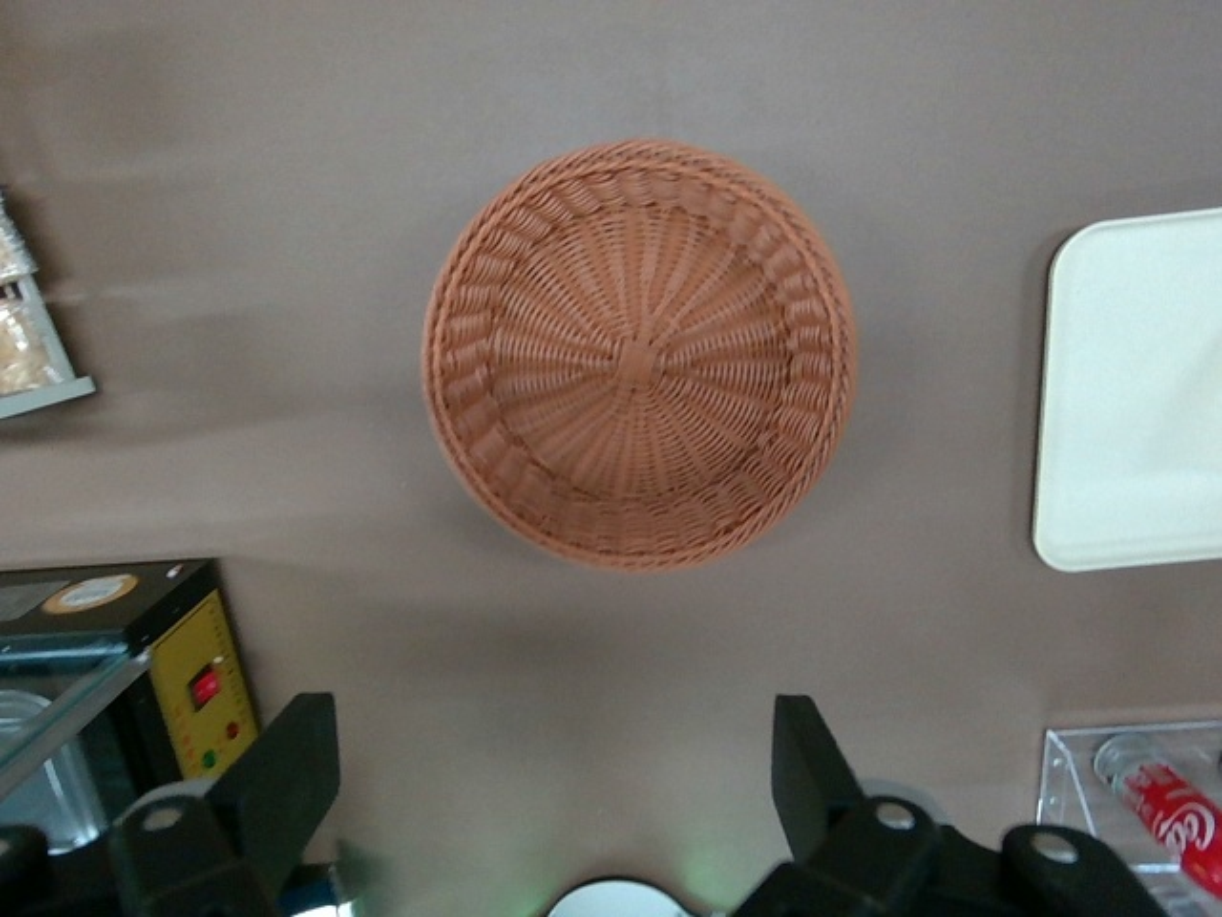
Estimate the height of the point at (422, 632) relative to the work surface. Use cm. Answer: 0.0 cm.
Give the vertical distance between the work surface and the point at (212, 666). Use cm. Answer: 4.6 cm.
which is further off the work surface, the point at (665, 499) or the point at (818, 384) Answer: The point at (818, 384).
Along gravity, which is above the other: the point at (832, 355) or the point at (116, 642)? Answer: The point at (116, 642).
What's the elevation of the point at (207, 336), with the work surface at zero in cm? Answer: 0.0 cm.
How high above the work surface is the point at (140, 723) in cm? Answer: 12.8 cm.
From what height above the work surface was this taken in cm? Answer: 55.2 cm.
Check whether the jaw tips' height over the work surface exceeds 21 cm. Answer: Yes.
